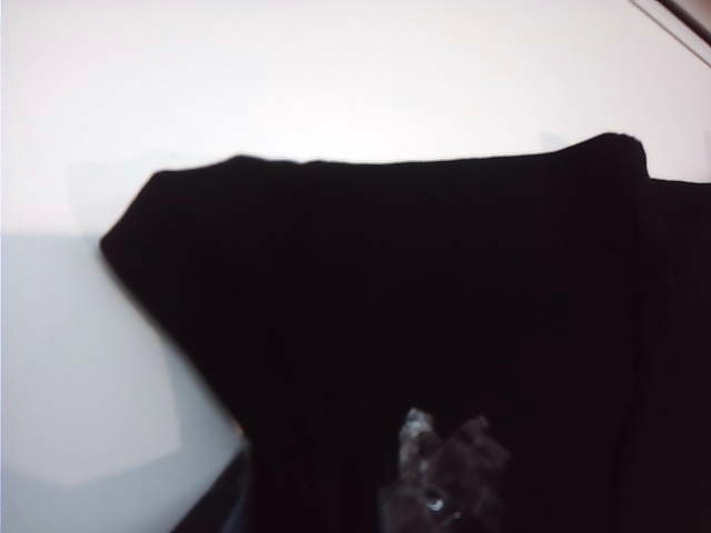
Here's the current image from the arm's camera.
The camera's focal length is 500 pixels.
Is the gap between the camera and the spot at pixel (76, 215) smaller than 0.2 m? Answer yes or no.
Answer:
yes
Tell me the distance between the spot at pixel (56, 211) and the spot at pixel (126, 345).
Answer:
0.030 m
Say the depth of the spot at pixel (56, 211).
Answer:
0.099 m
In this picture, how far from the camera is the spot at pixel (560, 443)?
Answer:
0.160 m
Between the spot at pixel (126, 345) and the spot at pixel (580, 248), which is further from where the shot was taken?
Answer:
the spot at pixel (580, 248)
